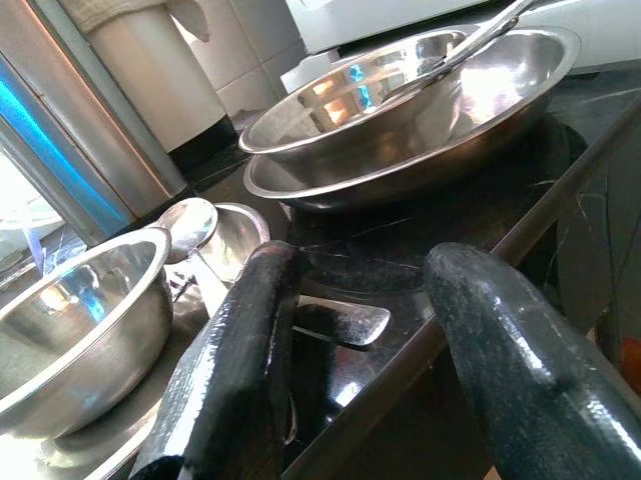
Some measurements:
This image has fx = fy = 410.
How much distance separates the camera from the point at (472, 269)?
Approximately 3.1 inches
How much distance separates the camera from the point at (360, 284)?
Approximately 6.3 inches
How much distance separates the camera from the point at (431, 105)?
Approximately 7.2 inches
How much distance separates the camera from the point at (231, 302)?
Approximately 2.8 inches
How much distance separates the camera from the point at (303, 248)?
Approximately 7.9 inches
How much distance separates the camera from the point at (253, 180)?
Approximately 9.3 inches
